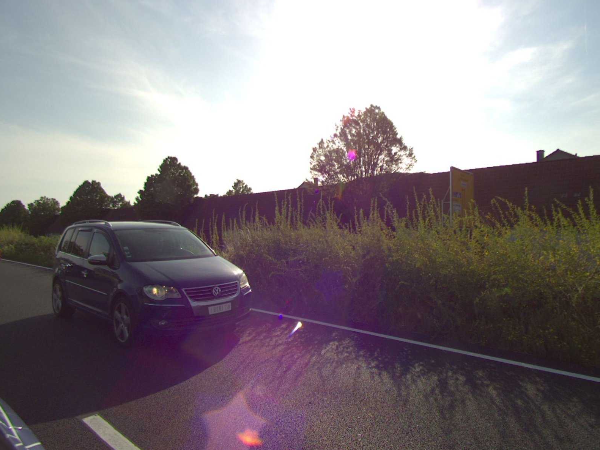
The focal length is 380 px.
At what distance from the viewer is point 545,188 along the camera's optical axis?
2251 centimetres

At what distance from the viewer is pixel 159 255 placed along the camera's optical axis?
7.13m

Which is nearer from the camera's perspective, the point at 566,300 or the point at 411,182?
the point at 566,300

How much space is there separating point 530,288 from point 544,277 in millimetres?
274

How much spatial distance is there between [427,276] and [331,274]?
73.2 inches

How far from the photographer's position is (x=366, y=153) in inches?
1119

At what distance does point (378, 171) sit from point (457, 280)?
21547mm

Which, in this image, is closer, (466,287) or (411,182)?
(466,287)

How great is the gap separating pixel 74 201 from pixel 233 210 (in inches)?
1616

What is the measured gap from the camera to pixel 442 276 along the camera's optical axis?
5929mm

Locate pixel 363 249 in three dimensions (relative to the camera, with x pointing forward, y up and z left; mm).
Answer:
(7902, -505, -1330)

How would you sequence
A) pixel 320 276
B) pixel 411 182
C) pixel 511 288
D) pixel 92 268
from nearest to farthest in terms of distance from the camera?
pixel 511 288 < pixel 92 268 < pixel 320 276 < pixel 411 182

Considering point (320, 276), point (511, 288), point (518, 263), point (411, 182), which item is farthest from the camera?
point (411, 182)

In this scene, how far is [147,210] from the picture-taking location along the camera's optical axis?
46275 millimetres

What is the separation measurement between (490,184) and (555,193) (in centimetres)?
383

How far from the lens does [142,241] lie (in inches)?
298

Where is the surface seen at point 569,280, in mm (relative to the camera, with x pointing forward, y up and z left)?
(5058, -724, -3624)

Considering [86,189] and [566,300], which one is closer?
[566,300]

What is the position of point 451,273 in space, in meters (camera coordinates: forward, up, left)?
(5.70, -0.71, -2.29)

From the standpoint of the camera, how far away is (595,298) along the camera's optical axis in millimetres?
4782

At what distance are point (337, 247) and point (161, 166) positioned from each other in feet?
152

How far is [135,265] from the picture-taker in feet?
20.7

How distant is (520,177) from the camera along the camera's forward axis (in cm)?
2399
